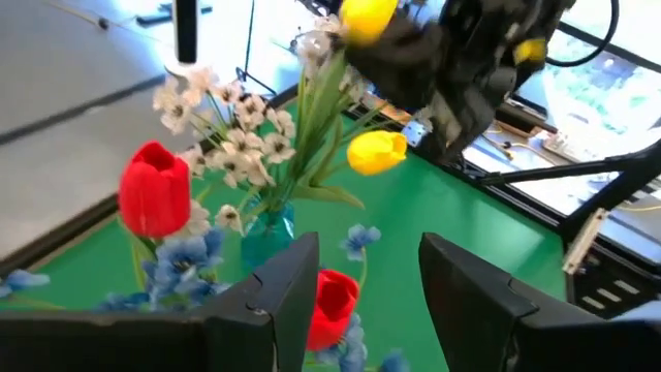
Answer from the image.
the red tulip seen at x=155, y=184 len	0.049 meters
